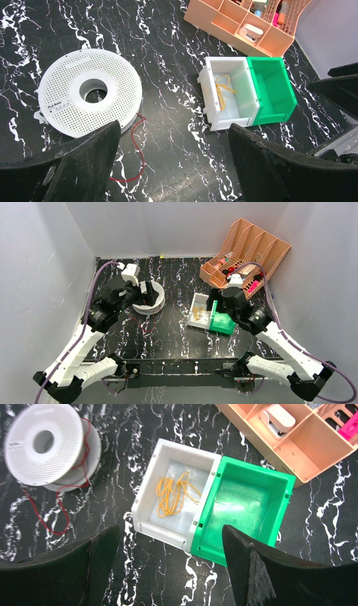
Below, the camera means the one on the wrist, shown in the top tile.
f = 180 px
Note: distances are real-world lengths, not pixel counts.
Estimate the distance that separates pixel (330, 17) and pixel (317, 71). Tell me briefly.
Roughly 184mm in a straight line.
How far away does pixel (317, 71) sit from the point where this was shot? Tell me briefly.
Pixel (317, 71) sits about 683mm away.
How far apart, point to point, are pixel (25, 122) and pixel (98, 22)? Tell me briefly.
approx 309mm
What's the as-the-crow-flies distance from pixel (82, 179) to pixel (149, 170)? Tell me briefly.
They're about 350mm apart.
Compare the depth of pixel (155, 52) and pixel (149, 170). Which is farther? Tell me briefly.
Pixel (155, 52) is further.
